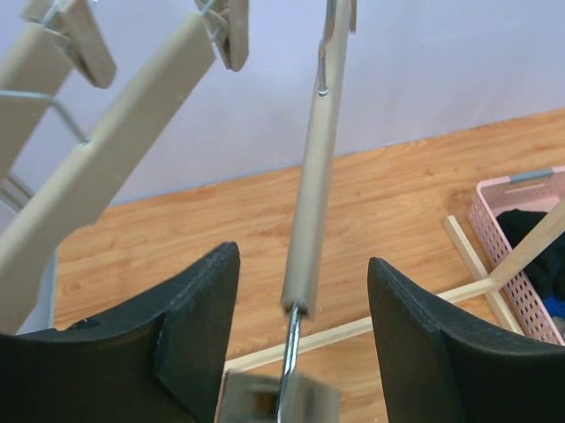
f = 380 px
Input: Looking at the image, is the clip at (56, 21) situated on the gripper's left or right? Tell me briefly.
Output: The clip at (56, 21) lies to the gripper's left.
